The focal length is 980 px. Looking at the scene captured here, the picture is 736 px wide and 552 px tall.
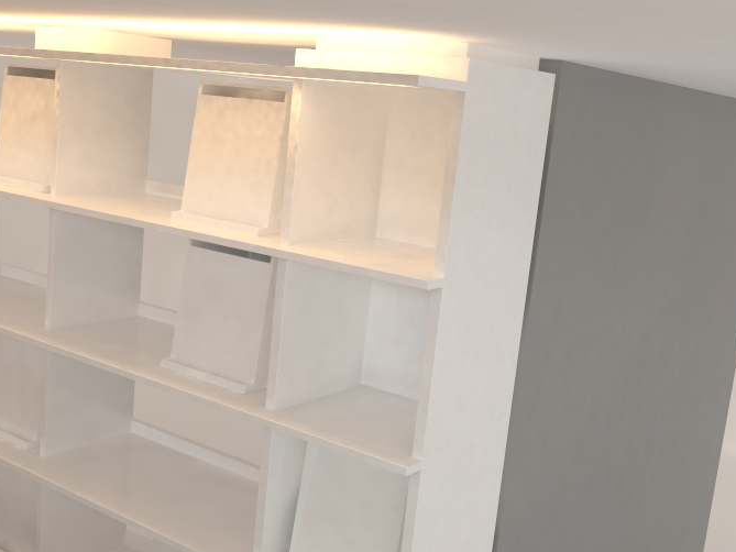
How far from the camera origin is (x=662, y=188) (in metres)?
2.55

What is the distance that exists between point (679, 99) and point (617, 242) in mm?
455

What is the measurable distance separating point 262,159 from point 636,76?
0.89m

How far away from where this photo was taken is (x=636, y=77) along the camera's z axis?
7.36 feet

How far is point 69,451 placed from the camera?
2.45 metres

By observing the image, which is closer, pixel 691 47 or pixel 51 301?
pixel 691 47

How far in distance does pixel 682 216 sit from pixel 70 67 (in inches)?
65.3

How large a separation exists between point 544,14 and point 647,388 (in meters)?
1.84

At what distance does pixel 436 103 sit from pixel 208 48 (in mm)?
1079

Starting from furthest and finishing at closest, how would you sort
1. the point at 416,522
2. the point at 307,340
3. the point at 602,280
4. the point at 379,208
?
the point at 602,280 → the point at 379,208 → the point at 307,340 → the point at 416,522

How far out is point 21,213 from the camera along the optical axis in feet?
19.2

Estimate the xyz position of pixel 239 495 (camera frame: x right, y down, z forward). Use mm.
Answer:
(-305, 520, 2297)

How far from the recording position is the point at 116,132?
2398 millimetres

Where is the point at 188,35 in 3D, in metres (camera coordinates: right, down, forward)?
(-0.41, -0.55, 2.21)

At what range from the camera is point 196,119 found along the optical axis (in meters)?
2.07

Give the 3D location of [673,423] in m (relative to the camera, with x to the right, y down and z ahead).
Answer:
(0.94, 0.45, 3.05)

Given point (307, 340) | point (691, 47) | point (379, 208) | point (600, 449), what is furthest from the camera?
point (600, 449)

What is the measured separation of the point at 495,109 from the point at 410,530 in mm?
761

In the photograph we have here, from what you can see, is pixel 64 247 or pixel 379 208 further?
pixel 64 247

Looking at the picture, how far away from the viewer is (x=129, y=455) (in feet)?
8.08

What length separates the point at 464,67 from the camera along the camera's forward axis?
1.61 meters

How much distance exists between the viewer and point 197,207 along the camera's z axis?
6.76 feet

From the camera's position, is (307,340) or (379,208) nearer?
(307,340)
